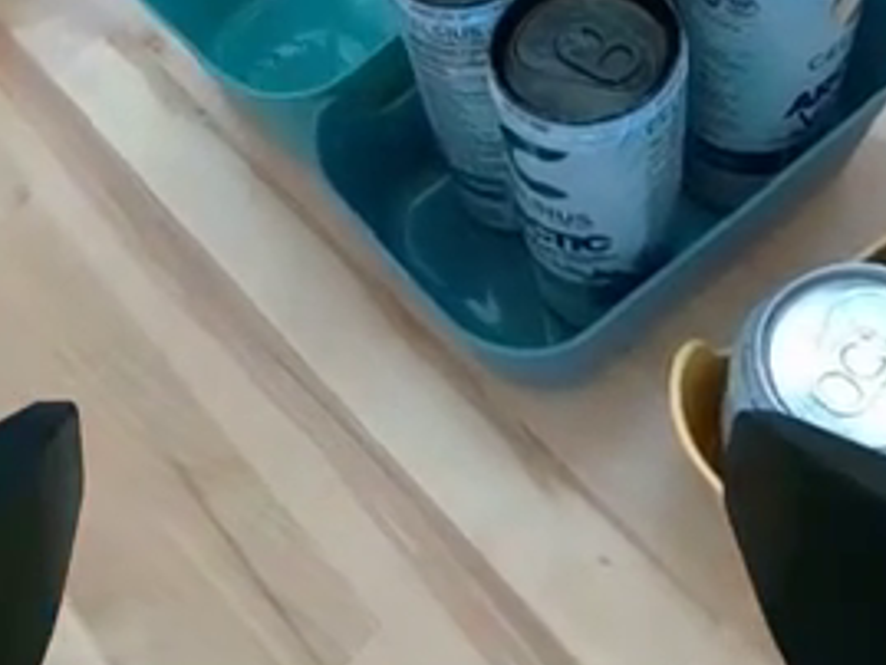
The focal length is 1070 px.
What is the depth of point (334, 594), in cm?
41.7
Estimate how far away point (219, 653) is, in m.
0.419
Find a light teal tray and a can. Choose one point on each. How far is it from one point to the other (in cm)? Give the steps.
Light teal tray: at (271, 1), depth ≈ 55.9 cm
Can: at (591, 70), depth ≈ 30.5 cm
Offset across the image ≈ 12.7 cm
Depth offset = 55.9 - 30.5 = 25.4 cm
Total distance = sqrt(offset across the image^2 + depth offset^2) = sqrt(12.7^2 + 25.4^2) = 28.4 cm
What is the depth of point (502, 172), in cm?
40.7
